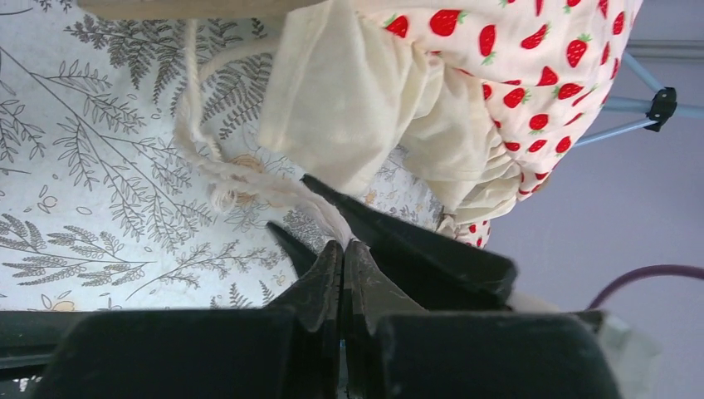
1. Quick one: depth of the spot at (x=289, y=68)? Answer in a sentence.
The depth of the spot at (x=289, y=68) is 14.4 centimeters.
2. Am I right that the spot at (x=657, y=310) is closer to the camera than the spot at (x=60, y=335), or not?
No
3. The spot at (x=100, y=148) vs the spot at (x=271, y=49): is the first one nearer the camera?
Yes
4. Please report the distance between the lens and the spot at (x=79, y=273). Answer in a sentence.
Along the camera's viewing axis, the spot at (x=79, y=273) is 21.1 centimeters out.
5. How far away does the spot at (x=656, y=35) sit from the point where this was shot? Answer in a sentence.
The distance between the lens and the spot at (x=656, y=35) is 72.7 centimeters.
